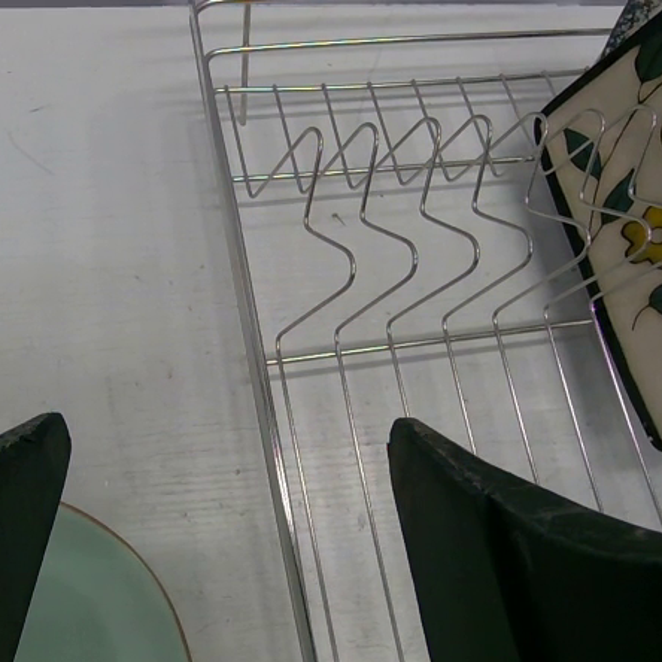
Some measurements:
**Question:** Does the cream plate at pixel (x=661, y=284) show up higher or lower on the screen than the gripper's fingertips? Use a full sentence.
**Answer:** In the photo, the cream plate at pixel (x=661, y=284) appears higher than the gripper's fingertips.

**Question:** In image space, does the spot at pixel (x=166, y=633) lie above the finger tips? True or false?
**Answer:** False.

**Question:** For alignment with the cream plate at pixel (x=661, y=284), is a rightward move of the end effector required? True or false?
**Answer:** true

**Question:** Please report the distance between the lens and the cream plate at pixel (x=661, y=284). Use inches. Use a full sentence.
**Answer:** The photo places the cream plate at pixel (x=661, y=284) at a depth of 11.7 inches.

